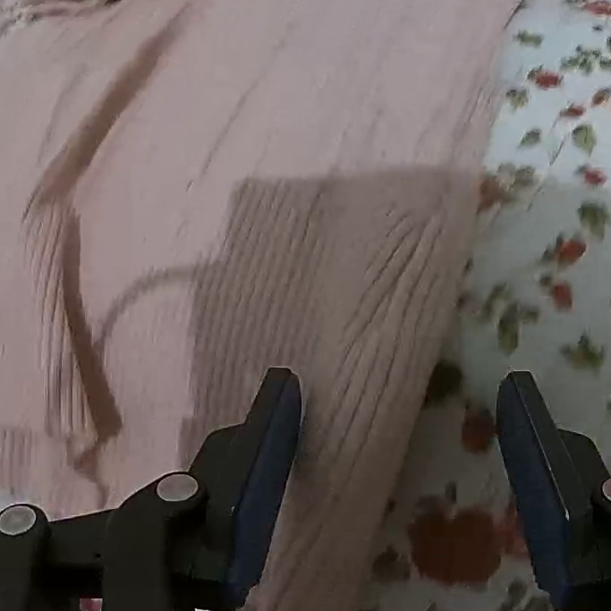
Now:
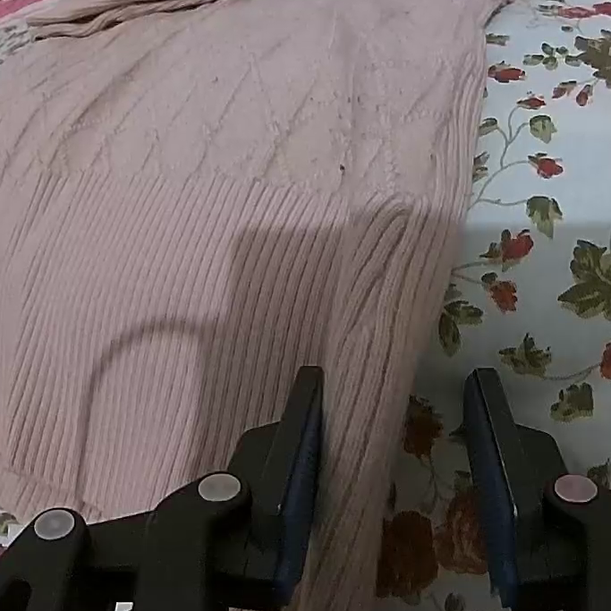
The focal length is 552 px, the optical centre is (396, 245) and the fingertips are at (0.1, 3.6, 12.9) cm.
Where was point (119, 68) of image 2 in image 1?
[122, 52]
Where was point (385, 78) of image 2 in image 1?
[408, 72]
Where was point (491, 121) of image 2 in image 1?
[535, 132]
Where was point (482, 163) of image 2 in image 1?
[529, 174]
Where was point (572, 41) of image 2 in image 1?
[604, 43]
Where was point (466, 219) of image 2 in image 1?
[515, 225]
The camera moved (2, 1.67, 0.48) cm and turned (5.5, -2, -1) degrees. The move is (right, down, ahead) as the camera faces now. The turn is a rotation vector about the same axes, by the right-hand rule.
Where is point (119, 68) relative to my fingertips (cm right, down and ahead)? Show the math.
In image 1: (122, 52)
Lens distortion: too large to triangulate
Depth: about 22.6 cm
Right of the camera: about -13.0 cm
Down from the camera: about -8.3 cm
Offset = (right, down, depth) - fingertips = (-13.0, -8.3, 22.6) - (0.1, 3.6, 12.9) = (-13.1, -11.9, 9.7) cm
If I closed now, would that point be between the fingertips? no
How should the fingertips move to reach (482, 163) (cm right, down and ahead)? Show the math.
In image 1: (529, 174)
Lens distortion: small
Without the rotation = (529, 174) rotated by (-5.5, 2, 1) degrees = (549, 229)
Shift in x = 549 - 482 = 67 px
Pixels from centre = 549 - 396 = 153 px
Depth = (focal length * move right - pixels from centre * move ahead) / shift = (552 * 2 - 153 * 0.48) / 67 = (1104 - 73.44) / 67 = 1030.56 / 67 = 15.4 cm
Right of the camera = (x - centre x) * depth / focal length = (482 - 396) * 15.4 / 552 = 2.4 cm
Down from the camera = (y - centre y) * depth / focal length = (163 - 245) * 15.4 / 552 = -2.3 cm
Offset = (right, down, depth) - fingertips = (2.4, -2.3, 15.4) - (0.1, 3.6, 12.9) = (2.3, -5.9, 2.5) cm
If I closed now, would that point be between the fingertips? no
